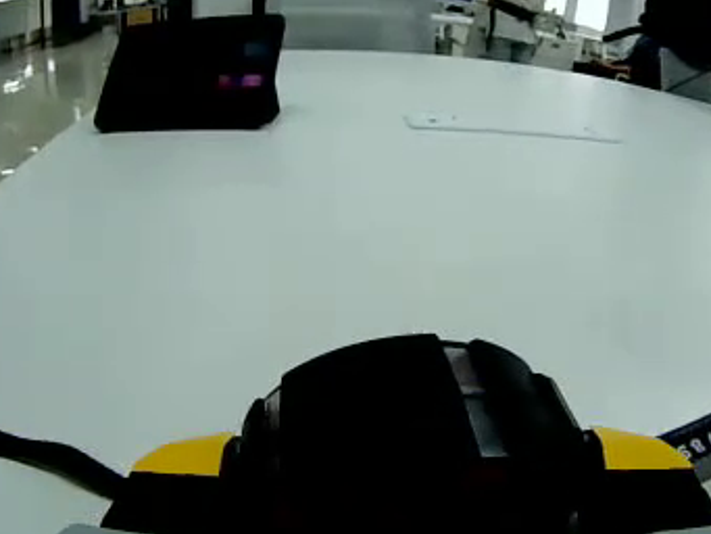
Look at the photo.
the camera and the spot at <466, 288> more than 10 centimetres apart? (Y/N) Y
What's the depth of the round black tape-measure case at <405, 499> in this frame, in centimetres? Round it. The camera is 7 centimetres from the round black tape-measure case at <405, 499>.
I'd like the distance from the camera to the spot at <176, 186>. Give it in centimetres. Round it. 35 centimetres, roughly.
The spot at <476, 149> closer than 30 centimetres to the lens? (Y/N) N
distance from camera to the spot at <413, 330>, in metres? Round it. I'd say 0.22 metres.
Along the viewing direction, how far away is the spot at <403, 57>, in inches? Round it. I'd estimate 38 inches.
